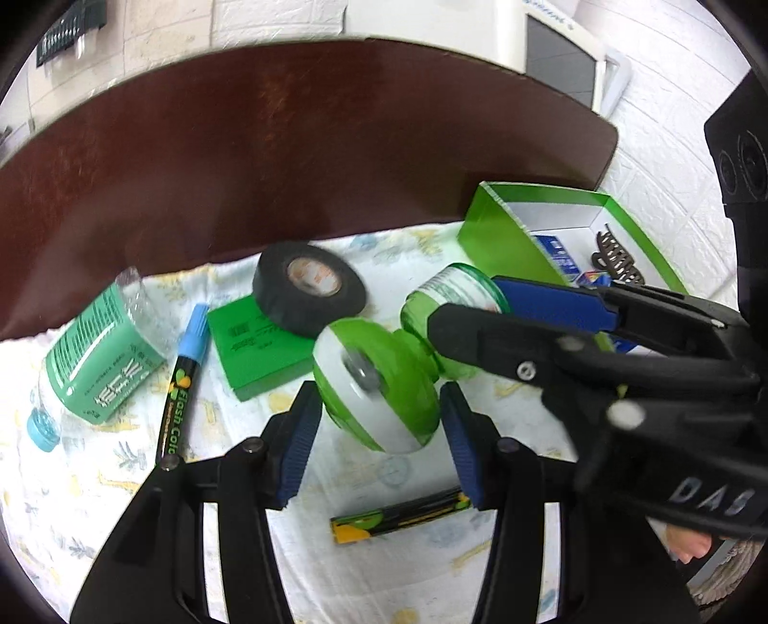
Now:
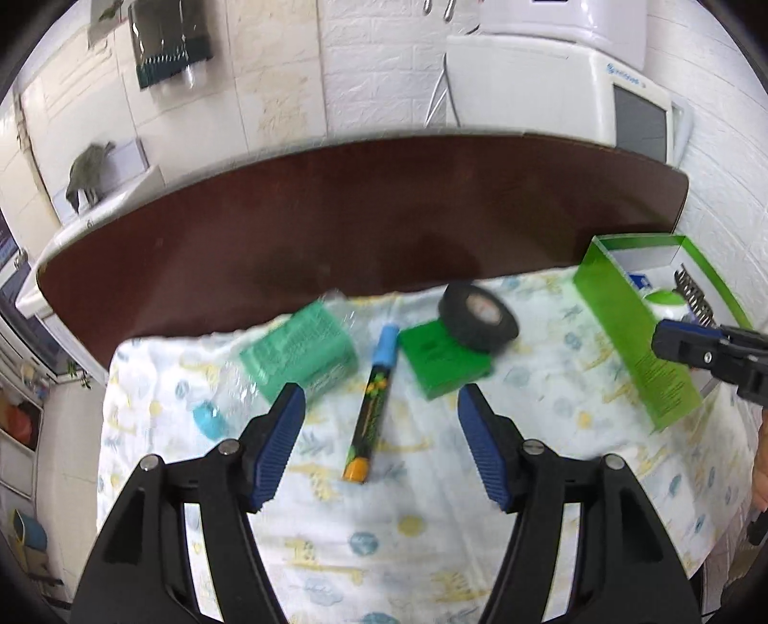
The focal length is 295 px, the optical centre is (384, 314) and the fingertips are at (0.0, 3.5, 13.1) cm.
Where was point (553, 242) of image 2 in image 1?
[430, 191]
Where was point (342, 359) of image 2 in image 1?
[133, 354]
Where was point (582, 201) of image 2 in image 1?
[468, 138]
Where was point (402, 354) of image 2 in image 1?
[213, 343]
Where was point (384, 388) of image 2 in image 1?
[188, 387]
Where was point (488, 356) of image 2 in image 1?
[314, 340]
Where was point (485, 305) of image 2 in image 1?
[322, 271]
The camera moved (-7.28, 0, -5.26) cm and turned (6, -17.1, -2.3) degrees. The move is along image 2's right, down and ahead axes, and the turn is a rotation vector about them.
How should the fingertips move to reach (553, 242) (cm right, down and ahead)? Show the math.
Match in image 1: (430, 191)
Lens distortion: too large to triangulate
Depth by eye ≈ 25.4 cm
Right of the camera ≈ 16.8 cm
Down from the camera ≈ -7.2 cm
Offset = (right, down, depth) - fingertips = (16.8, -7.2, 25.4) - (0.0, 3.5, 13.1) = (16.8, -10.7, 12.3) cm
Between the fingers? no
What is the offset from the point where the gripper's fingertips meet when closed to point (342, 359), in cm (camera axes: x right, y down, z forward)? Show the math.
Match in image 1: (133, 354)
Lens distortion: too large to triangulate
Depth by eye ≈ 20.5 cm
Right of the camera = (x - centre x) · depth / focal length = (342 - 384) · 20.5 / 295 = -2.9 cm
Down from the camera = (y - centre y) · depth / focal length = (359 - 314) · 20.5 / 295 = 3.1 cm
Offset = (right, down, depth) - fingertips = (-2.9, 3.1, 20.5) - (0.0, 3.5, 13.1) = (-2.9, -0.4, 7.4) cm
Between the fingers? no
